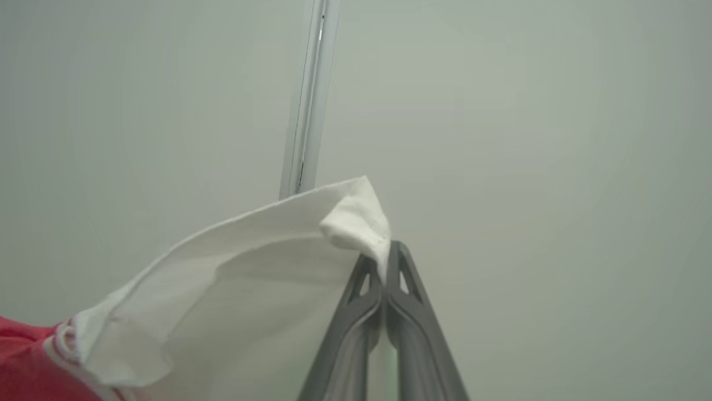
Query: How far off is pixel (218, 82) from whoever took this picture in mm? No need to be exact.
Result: Around 750 millimetres.
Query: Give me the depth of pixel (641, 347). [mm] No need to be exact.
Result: Around 572 millimetres.
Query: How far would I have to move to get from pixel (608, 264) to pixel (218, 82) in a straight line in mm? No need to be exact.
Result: Around 903 millimetres.
